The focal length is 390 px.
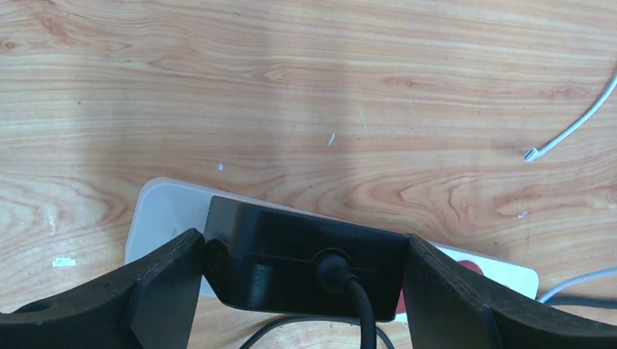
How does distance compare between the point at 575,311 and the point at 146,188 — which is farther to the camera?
the point at 575,311

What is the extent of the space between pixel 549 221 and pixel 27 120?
0.337m

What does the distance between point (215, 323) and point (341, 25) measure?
6.91 inches

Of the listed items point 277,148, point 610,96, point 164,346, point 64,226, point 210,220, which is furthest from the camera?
point 610,96

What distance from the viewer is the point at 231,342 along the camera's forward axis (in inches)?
8.17

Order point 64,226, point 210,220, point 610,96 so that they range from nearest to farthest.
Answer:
point 210,220, point 64,226, point 610,96

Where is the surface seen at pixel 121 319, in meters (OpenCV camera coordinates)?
(-0.038, 0.030, 0.079)

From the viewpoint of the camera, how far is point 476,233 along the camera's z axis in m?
0.270

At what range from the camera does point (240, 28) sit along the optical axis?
7.84 inches

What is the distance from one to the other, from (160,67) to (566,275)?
33.1 centimetres

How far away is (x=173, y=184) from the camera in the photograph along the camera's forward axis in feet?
0.582

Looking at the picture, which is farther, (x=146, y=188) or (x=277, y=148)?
(x=277, y=148)

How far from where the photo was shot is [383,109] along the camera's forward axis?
0.235 metres

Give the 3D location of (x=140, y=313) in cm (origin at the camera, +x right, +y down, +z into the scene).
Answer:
(-3.8, 3.2, 8.8)

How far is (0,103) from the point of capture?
6.38 inches

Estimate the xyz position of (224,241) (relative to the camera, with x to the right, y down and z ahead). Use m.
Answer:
(-0.026, 0.021, 0.123)

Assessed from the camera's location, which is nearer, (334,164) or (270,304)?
(270,304)

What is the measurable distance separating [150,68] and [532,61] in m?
0.253

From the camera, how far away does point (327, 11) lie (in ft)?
0.712

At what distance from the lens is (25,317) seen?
6.1cm

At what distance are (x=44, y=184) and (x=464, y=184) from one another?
0.784 ft

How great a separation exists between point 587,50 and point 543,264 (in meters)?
0.167

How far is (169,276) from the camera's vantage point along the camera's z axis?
4.20 inches
